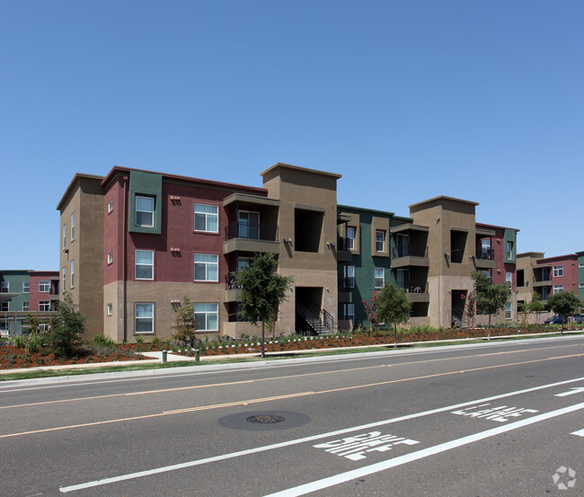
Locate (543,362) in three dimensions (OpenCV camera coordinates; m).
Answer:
(8.81, 4.00, 18.11)

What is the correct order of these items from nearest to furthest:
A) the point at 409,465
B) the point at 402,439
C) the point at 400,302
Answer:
the point at 409,465
the point at 402,439
the point at 400,302

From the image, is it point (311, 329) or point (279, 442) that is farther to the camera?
point (311, 329)

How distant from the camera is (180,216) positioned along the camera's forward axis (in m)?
30.7

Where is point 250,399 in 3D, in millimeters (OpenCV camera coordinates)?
(-903, 3262, 11156)

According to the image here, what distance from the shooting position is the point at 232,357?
74.2 ft

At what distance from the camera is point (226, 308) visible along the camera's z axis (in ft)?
105

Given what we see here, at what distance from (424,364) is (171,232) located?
1758cm

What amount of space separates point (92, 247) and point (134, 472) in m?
28.0

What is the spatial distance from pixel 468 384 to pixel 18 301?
72290 millimetres

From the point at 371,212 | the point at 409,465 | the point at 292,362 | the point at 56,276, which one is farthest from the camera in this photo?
the point at 56,276

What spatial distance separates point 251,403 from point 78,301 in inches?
944

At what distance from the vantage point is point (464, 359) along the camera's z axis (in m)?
19.8

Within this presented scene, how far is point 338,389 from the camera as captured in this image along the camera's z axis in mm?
12406

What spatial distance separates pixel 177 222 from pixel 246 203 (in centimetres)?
454

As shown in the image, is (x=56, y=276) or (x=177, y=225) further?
(x=56, y=276)

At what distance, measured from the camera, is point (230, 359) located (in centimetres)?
2161

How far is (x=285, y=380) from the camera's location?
567 inches

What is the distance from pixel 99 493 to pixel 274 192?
28.3m

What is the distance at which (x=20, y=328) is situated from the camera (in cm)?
6231

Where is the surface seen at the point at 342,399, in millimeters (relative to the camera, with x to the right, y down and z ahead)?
(1080, 3212, 10984)

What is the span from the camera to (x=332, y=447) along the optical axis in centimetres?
714

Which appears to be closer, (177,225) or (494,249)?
(177,225)
